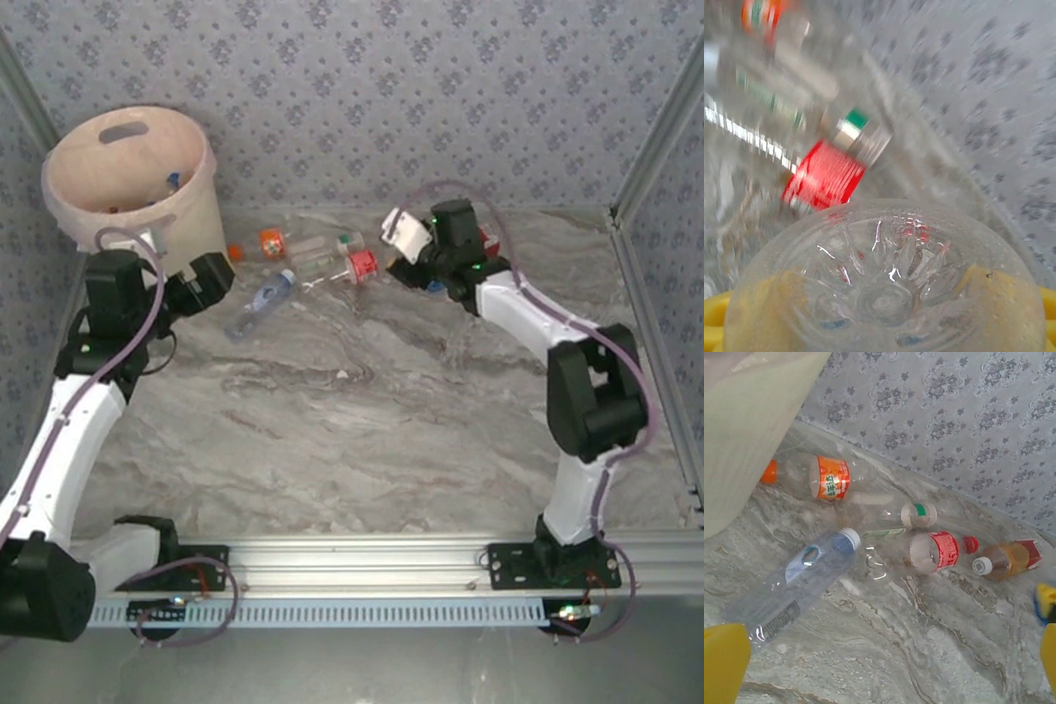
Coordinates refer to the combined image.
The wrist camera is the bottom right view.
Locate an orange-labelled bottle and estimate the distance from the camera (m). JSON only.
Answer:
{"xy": [821, 475], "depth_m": 0.400}

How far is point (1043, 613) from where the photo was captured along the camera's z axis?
34.9cm

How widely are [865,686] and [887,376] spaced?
42.9cm

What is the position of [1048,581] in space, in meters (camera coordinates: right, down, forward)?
(0.204, 0.065, 0.352)

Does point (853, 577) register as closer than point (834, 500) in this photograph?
Yes

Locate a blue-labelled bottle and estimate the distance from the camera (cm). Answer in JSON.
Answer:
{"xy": [795, 586], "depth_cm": 36.3}

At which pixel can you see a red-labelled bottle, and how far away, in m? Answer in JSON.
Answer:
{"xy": [936, 551], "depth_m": 0.437}

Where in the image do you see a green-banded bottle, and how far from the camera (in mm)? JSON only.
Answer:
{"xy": [901, 514], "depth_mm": 478}

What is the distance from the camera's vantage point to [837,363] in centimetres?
43.6

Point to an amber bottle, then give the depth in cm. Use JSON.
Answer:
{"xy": [1009, 561], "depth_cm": 52.0}

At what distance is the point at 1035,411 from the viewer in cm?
49.8

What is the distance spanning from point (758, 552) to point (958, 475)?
439 mm

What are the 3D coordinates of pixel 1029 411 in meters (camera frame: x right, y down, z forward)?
(0.256, -0.198, 0.499)

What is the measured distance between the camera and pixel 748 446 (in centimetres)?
21.5

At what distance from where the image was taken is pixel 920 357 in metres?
0.426

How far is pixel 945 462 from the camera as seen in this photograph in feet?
1.974

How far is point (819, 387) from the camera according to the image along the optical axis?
468 millimetres

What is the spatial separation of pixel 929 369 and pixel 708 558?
390 millimetres

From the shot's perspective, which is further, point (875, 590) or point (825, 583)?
point (875, 590)

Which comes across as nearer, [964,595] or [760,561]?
[760,561]

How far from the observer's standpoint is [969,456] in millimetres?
589

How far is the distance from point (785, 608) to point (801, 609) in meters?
0.058
